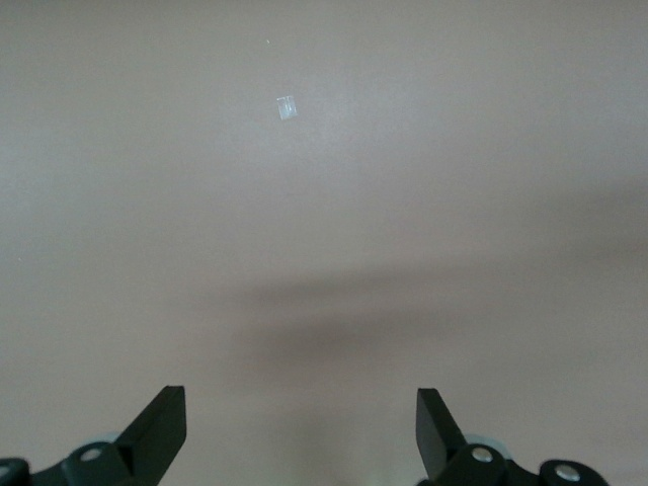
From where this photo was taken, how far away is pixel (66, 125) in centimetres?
57.2
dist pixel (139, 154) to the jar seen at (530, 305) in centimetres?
can't see any jar
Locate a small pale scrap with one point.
(287, 105)
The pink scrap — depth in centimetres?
can't see any pink scrap
